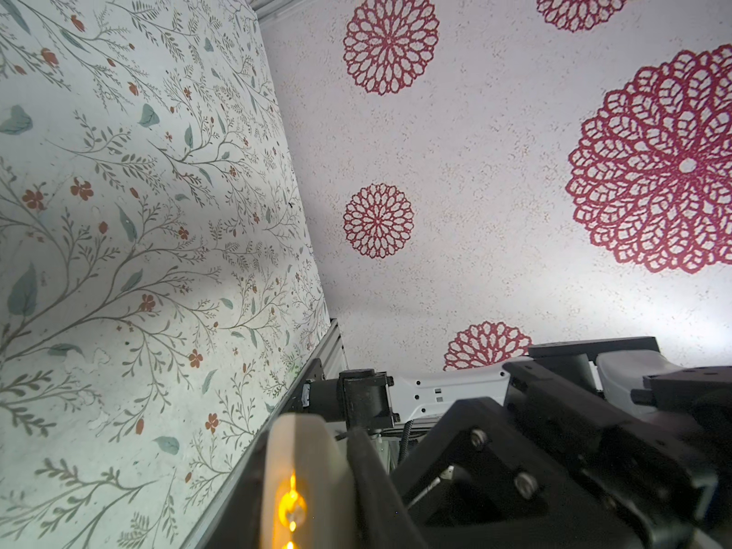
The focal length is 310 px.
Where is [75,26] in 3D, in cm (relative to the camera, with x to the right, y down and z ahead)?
(-24.1, -19.4, 21.5)

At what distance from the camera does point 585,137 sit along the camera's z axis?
69.9 cm

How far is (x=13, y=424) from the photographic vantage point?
13.7 cm

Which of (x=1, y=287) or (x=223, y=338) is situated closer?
(x=1, y=287)

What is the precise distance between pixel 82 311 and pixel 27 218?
64mm

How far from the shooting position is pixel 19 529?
5.23 inches

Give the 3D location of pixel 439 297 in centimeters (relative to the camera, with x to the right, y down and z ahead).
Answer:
(16.6, 5.1, 78.4)

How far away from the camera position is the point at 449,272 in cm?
77.3

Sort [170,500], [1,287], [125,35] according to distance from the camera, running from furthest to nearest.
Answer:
[125,35], [170,500], [1,287]

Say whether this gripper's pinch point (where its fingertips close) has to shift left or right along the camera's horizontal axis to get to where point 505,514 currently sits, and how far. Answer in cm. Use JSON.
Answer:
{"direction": "right", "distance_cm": 6.6}

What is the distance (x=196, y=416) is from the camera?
0.270 m

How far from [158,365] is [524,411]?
0.859 feet

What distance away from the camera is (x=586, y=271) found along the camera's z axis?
740 millimetres

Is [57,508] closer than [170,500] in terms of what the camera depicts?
Yes

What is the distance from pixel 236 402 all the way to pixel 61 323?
0.202 metres

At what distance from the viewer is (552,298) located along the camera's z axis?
0.756 meters

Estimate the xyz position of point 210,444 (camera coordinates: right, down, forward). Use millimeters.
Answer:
(-155, 158, 282)

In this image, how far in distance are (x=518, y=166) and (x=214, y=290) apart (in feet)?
2.190

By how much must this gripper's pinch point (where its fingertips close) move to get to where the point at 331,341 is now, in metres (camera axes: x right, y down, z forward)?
(-0.072, 0.097, 0.625)

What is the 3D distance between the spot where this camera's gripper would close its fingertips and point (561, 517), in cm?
7.9

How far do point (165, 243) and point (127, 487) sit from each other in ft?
0.623

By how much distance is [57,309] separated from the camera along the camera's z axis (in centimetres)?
16.8

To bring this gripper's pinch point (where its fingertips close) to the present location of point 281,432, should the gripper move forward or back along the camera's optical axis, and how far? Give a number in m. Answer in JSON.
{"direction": "back", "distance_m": 0.021}

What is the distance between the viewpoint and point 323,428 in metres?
0.076

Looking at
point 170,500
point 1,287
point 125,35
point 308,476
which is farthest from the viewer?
point 125,35

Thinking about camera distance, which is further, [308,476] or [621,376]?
[621,376]

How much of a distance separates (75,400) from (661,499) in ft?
0.927
